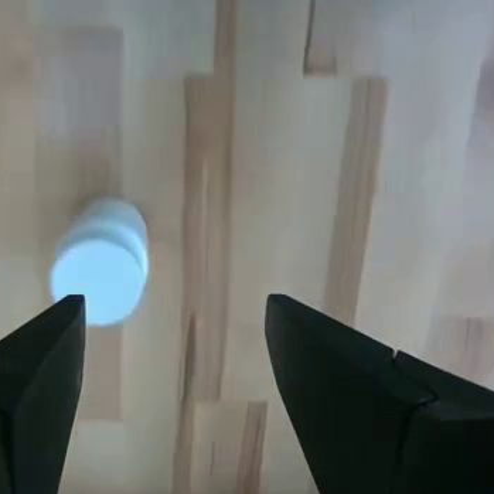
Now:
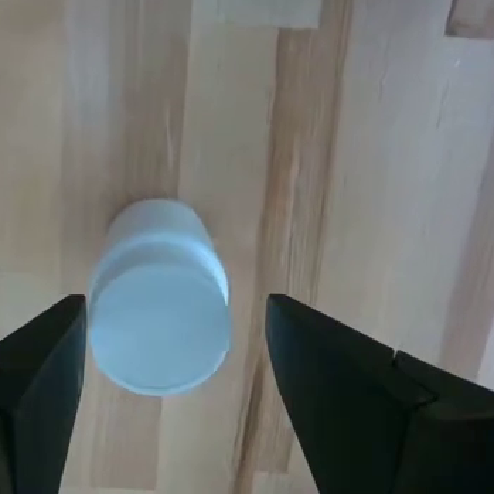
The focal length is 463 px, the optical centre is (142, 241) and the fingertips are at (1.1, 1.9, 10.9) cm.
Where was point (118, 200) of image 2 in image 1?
[77, 200]
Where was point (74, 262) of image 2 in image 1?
[48, 250]
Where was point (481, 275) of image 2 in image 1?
[347, 248]
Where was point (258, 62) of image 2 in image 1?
[172, 101]
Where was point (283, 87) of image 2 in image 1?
[192, 117]
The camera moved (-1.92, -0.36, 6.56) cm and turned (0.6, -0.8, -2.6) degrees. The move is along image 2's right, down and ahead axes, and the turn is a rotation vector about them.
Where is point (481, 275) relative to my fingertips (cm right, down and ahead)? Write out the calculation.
Same point in image 1: (347, 248)
Lens distortion: small
With the camera's turn undone = (347, 248) rotated by (-0.6, 0.8, 2.6) degrees = (354, 262)
Disparity in x = 354 − 481 = -127 px
Pixels from centre = 354 − 142 = 212 px
Depth = (focal length × move right − pixels from centre × move ahead) ÷ disparity = (463 × (-1.92) − 212 × 6.56) ÷ (-127) = (-888.96 − 1390.72) ÷ (-127) = -2279.68 ÷ (-127) = 18.0 cm
Right of the camera ≈ 13.4 cm
Down from the camera ≈ 1.3 cm
Offset = (right, down, depth) − fingertips = (13.4, 1.3, 18.0) − (1.1, 1.9, 10.9) = (12.3, -0.6, 7.1) cm
Between the fingers? no
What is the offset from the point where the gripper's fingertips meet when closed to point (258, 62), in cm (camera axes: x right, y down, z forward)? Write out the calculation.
Same point in image 1: (172, 101)
Lens distortion: small
With the camera's turn undone = (172, 101) rotated by (-0.6, 0.8, 2.6) degrees = (185, 108)
Disparity in x = 185 − 258 = -73 px
Pixels from centre = 185 − 142 = 43 px
Depth = (focal length × move right − pixels from centre × move ahead) ÷ disparity = (463 × (-1.92) − 43 × 6.56) ÷ (-73) = (-888.96 − 282.08) ÷ (-73) = -1171.04 ÷ (-73) = 16.0 cm
Right of the camera = (x − centre x) × depth ÷ focal length = (258 − 142) × 16.0 ÷ 463 = 4.0 cm
Down from the camera = (y − centre y) × depth ÷ focal length = (62 − 241) × 16.0 ÷ 463 = -6.2 cm
Offset = (right, down, depth) − fingertips = (4.0, -6.2, 16.0) − (1.1, 1.9, 10.9) = (2.9, -8.1, 5.1) cm
Between the fingers? no
